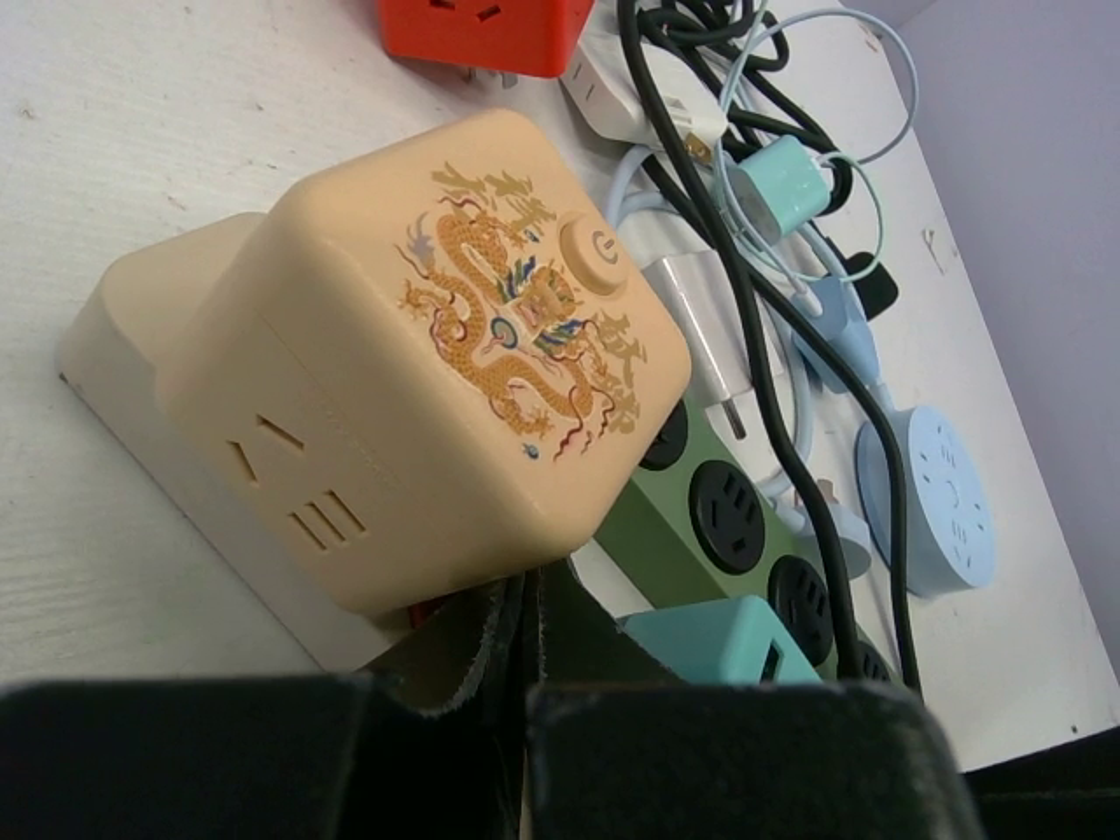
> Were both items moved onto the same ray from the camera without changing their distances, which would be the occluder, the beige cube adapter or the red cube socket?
The beige cube adapter.
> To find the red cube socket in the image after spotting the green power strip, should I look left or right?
Left.
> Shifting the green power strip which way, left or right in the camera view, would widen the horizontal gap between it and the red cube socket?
Right.
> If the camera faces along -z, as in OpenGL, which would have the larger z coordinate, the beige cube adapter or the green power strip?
The beige cube adapter.
